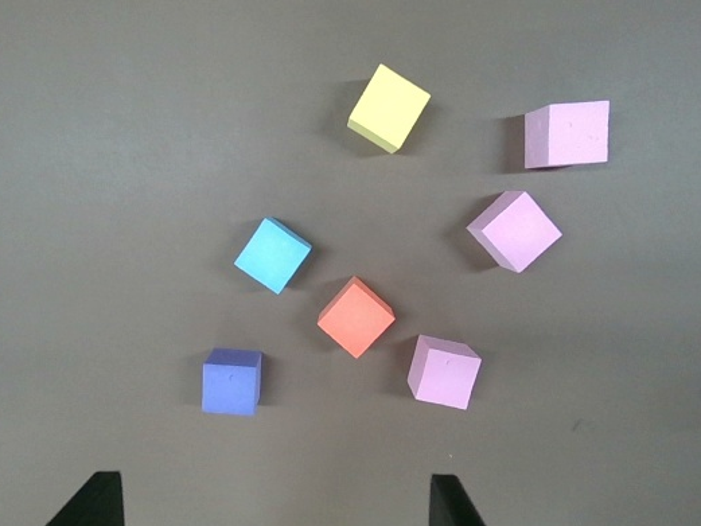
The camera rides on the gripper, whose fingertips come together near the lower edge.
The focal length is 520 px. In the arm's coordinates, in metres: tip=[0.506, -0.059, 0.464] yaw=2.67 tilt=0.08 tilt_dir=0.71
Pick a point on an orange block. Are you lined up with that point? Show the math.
Orange block: at (355, 315)
Going straight down, the gripper lands at: (312, 293)
Error right in the picture: about 0.048 m
Error up in the picture: about -0.016 m
Picture right, in the arm's axes = (cos(yaw), sin(yaw)) = (cos(2.67), sin(2.67)) = (-0.891, 0.454)
Picture up, in the arm's axes = (-sin(yaw), cos(yaw)) = (-0.454, -0.891)
Move = error right * picture right + error up * picture up = 0.048 * (-0.891, 0.454) + (-0.016) * (-0.454, -0.891) = (-0.036, 0.036) m
Target = tip + move = (0.506, -0.059) + (-0.036, 0.036) = (0.470, -0.023) m
Length of the move = sqrt((-0.036)^2 + 0.036^2) = 0.051 m
Lined up (within 0.02 m)? 0.051 >= 0.02, so no
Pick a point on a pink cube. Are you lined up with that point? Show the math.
Pink cube: at (443, 374)
Going straight down, the gripper lands at: (312, 293)
Error right in the picture: about 0.146 m
Error up in the picture: about -0.086 m
Picture right, in the arm's axes = (cos(yaw), sin(yaw)) = (cos(2.67), sin(2.67)) = (-0.891, 0.454)
Picture up, in the arm's axes = (-sin(yaw), cos(yaw)) = (-0.454, -0.891)
Move = error right * picture right + error up * picture up = 0.146 * (-0.891, 0.454) + (-0.086) * (-0.454, -0.891) = (-0.091, 0.143) m
Target = tip + move = (0.506, -0.059) + (-0.091, 0.143) = (0.415, 0.084) m
Length of the move = sqrt((-0.091)^2 + 0.143^2) = 0.169 m
Lined up (within 0.02 m)? 0.169 >= 0.02, so no
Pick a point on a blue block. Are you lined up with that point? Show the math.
Blue block: at (275, 250)
Going straight down, the gripper lands at: (312, 293)
Error right in the picture: about -0.038 m
Error up in the picture: about 0.056 m
Picture right, in the arm's axes = (cos(yaw), sin(yaw)) = (cos(2.67), sin(2.67)) = (-0.891, 0.454)
Picture up, in the arm's axes = (-sin(yaw), cos(yaw)) = (-0.454, -0.891)
Move = error right * picture right + error up * picture up = -0.038 * (-0.891, 0.454) + 0.056 * (-0.454, -0.891) = (0.008, -0.067) m
Target = tip + move = (0.506, -0.059) + (0.008, -0.067) = (0.514, -0.126) m
Length of the move = sqrt(0.008^2 + (-0.067)^2) = 0.067 m
Lined up (within 0.02 m)? 0.067 >= 0.02, so no
